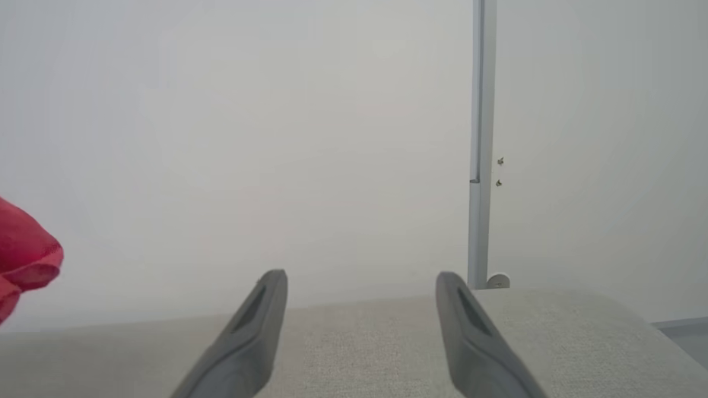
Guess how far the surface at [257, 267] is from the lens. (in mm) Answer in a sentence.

The distance between the lens and the surface at [257, 267] is 617 mm.

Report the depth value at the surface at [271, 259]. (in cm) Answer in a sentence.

From the viewpoint of this photo, the surface at [271, 259] is 61.6 cm away.

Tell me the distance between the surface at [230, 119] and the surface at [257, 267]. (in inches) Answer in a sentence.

A straight line from the surface at [230, 119] to the surface at [257, 267] would be 9.4 in long.

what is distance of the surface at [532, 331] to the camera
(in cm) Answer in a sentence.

The distance between the lens and the surface at [532, 331] is 39.1 cm.

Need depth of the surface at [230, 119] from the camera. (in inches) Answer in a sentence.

The surface at [230, 119] has a depth from the camera of 21.8 in.

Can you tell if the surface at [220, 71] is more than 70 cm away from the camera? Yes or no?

no

